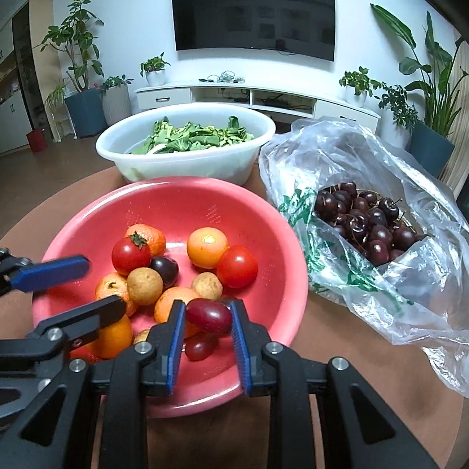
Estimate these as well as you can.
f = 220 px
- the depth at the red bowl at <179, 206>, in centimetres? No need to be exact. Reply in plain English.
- Seen from the camera, the red bowl at <179, 206> lies at a depth of 21 cm.
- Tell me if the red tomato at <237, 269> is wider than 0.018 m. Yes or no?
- yes
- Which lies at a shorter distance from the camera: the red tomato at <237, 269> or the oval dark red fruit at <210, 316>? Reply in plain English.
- Of the red tomato at <237, 269> and the oval dark red fruit at <210, 316>, the camera is closer to the oval dark red fruit.
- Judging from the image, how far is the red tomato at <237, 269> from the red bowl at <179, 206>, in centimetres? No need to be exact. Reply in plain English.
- Going straight from the red tomato at <237, 269> to the red bowl at <179, 206> covers 9 cm.
